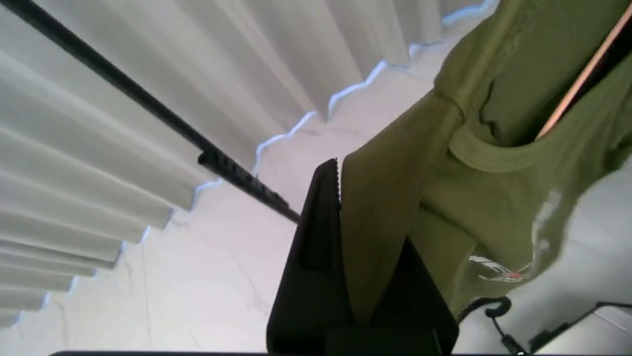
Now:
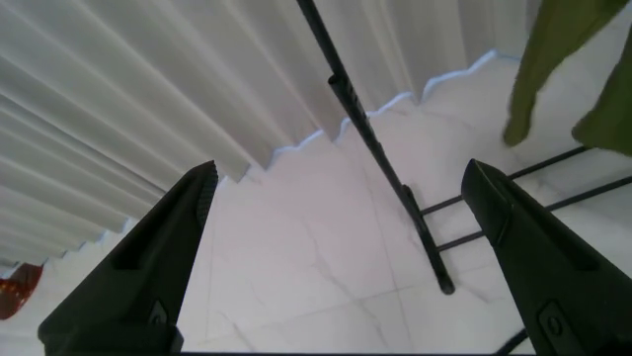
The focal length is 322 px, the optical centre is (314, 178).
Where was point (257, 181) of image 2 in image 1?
[182, 224]
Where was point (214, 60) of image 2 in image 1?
[102, 118]
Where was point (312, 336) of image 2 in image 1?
out of view
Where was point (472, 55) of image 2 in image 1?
[365, 69]
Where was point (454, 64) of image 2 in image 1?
[351, 79]
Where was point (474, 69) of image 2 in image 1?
[370, 81]
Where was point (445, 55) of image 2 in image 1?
[341, 72]
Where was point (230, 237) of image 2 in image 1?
[164, 290]
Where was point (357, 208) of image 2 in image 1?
[285, 236]
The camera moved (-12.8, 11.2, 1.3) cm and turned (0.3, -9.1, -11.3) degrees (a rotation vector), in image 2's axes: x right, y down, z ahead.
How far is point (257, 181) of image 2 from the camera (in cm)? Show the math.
In image 1: (182, 224)
Lens distortion: small
With the camera's turn undone = (182, 224) rotated by (-0.3, 9.1, 11.3) degrees = (232, 203)
Parallax in x = 232 - 257 = -25 px
Pixels from centre = 232 - 314 = -82 px
Depth = (focal length * move right - pixels from centre * move ahead) / parallax = (322 * (-12.8) - (-82) * 1.3) / (-25) = (-4121.6 - (-106.6)) / (-25) = -4015 / (-25) = 160.6 cm
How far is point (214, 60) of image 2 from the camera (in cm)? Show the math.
In image 1: (102, 118)
Lens distortion: small
With the camera's turn undone = (102, 118) rotated by (-0.3, 9.1, 11.3) degrees = (183, 92)
Parallax in y = 92 - 60 = 32 px
Pixels from centre = 92 - 178 = -86 px
Depth = (focal length * move down - pixels from centre * move ahead) / parallax = (322 * 11.2 - (-86) * 1.3) / 32 = (3606.4 - (-111.8)) / 32 = 3718.2 / 32 = 116.2 cm
